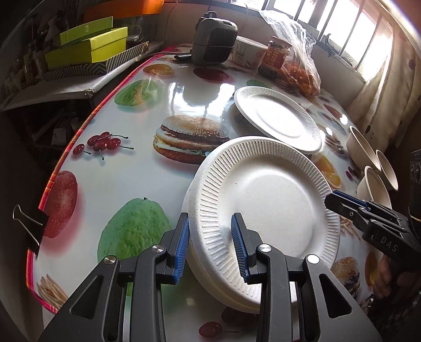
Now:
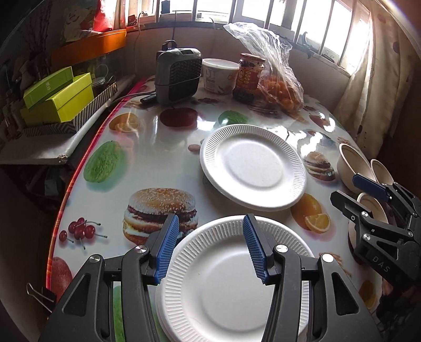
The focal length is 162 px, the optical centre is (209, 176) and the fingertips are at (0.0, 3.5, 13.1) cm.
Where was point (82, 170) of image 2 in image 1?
[113, 97]
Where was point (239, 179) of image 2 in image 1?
[267, 124]
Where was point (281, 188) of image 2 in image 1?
[302, 140]
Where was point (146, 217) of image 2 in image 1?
[179, 136]
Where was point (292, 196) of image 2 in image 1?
[312, 147]
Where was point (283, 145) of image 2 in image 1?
[303, 113]
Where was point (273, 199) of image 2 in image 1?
[296, 144]
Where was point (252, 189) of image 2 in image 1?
[278, 133]
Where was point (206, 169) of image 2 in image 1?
[240, 107]
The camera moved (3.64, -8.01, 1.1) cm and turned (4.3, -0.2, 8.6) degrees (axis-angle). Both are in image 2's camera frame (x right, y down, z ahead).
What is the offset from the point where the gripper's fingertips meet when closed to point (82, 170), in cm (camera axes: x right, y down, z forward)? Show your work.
Same point in image 1: (113, 97)
Lens distortion: too large to triangulate
Estimated depth ≈ 21.2 cm
Right of the camera ≈ -21.5 cm
Down from the camera ≈ -1.0 cm
Offset = (right, down, depth) - fingertips = (-21.5, -1.0, 21.2) - (0.0, 3.5, 13.1) = (-21.5, -4.5, 8.1) cm
Would the fingertips close on that exact spot? no
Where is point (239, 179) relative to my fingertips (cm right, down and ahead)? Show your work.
Same point in image 1: (267, 124)
Lens distortion: too large to triangulate
Estimated depth ≈ 22.7 cm
Right of the camera = (x - centre x) * depth / focal length = (239 - 209) * 22.7 / 162 = 4.2 cm
Down from the camera = (y - centre y) * depth / focal length = (179 - 176) * 22.7 / 162 = 0.4 cm
Offset = (right, down, depth) - fingertips = (4.2, 0.4, 22.7) - (0.0, 3.5, 13.1) = (4.2, -3.1, 9.6) cm
Would the fingertips close on that exact spot? no
